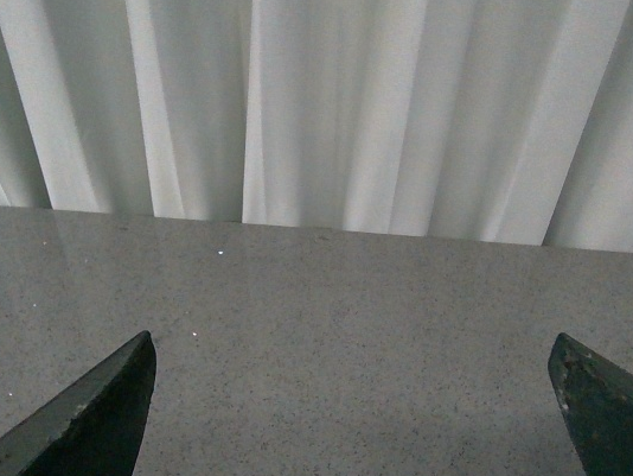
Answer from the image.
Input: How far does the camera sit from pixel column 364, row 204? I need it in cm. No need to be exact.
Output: about 66 centimeters
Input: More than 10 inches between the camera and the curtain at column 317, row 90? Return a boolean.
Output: true
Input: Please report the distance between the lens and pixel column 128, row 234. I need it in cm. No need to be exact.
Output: about 64 centimeters
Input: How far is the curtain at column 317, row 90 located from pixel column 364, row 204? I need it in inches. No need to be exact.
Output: about 6 inches
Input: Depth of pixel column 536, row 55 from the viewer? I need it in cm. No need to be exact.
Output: about 56 centimeters
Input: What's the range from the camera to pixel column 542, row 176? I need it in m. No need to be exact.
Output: about 0.62 meters
